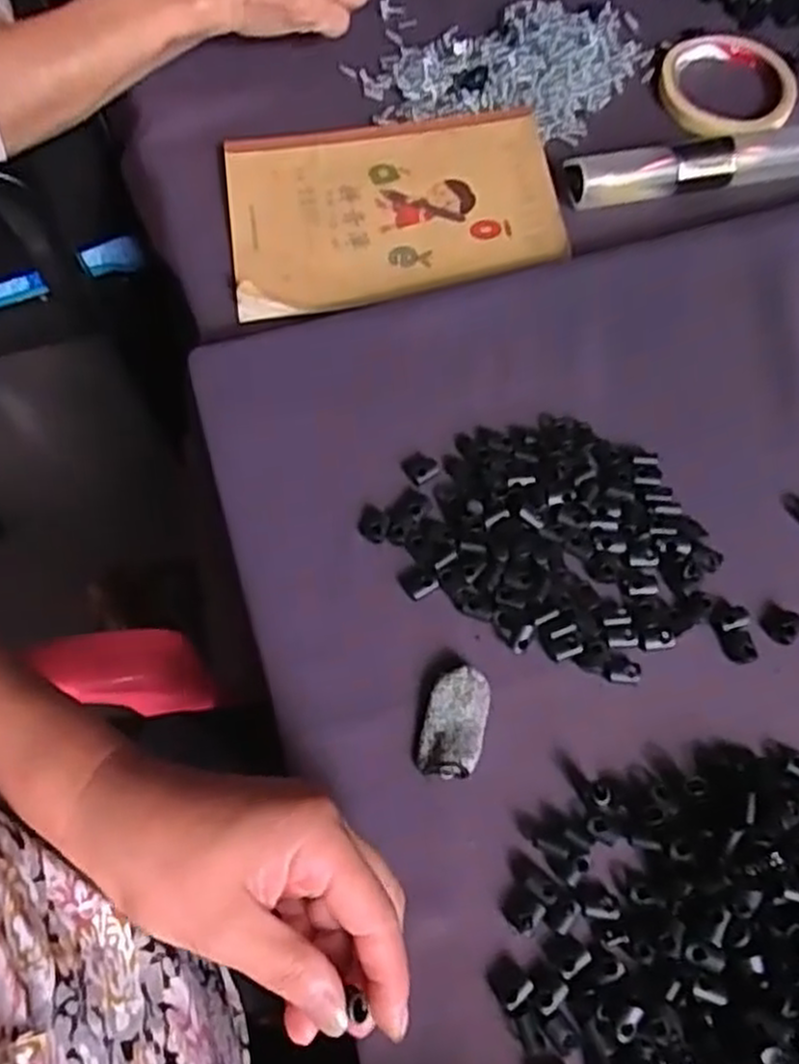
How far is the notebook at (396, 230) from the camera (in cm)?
50.2
